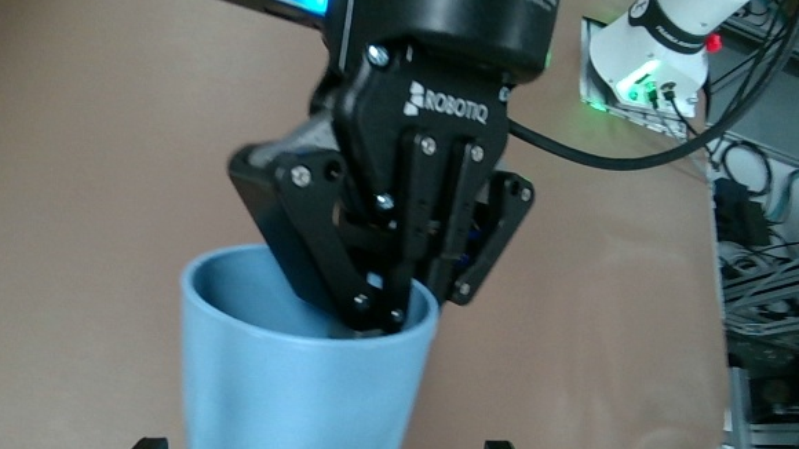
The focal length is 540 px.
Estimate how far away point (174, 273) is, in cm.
61.1
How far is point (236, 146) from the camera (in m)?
0.685
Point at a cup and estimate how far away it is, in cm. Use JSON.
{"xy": [296, 423], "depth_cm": 15.3}
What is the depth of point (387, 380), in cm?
15.8
